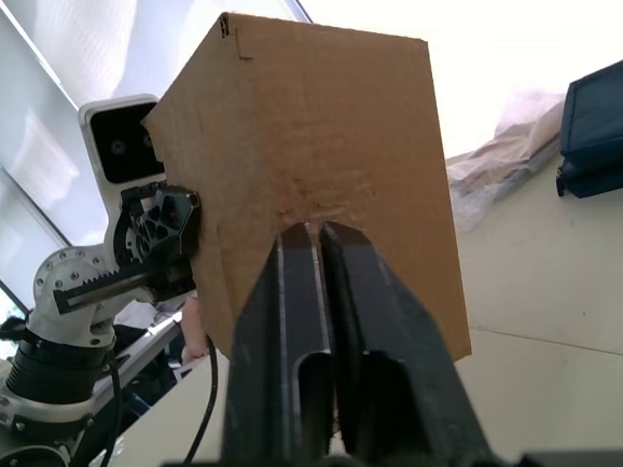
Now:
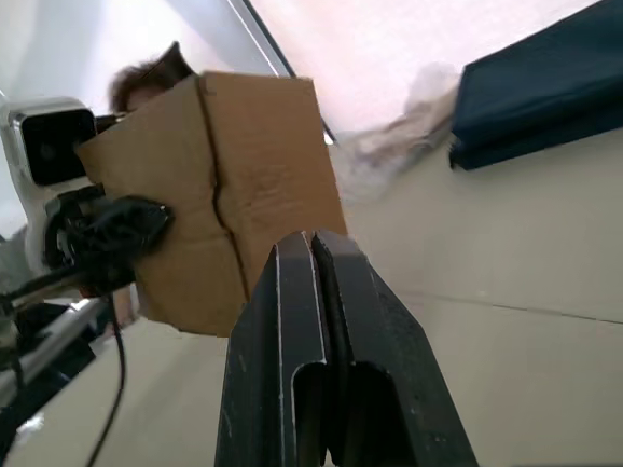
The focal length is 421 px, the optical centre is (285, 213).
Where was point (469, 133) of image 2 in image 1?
[580, 155]
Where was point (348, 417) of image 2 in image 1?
on the gripper
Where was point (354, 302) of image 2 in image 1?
on the gripper
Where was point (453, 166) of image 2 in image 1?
[562, 193]
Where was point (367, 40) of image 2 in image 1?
[448, 65]
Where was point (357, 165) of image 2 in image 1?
hidden
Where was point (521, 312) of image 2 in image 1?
out of view
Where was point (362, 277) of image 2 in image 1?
on the gripper
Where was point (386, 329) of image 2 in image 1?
on the gripper
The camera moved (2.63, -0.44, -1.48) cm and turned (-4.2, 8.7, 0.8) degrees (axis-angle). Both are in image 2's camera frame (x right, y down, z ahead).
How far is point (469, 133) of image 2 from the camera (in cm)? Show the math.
Match in image 1: (580, 155)
Lens distortion: too large to triangulate
Estimated depth: about 45.3 cm
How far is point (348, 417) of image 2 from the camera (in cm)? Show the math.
Match in image 1: it moves with the camera, so can't triangulate
Estimated depth: about 6.3 cm
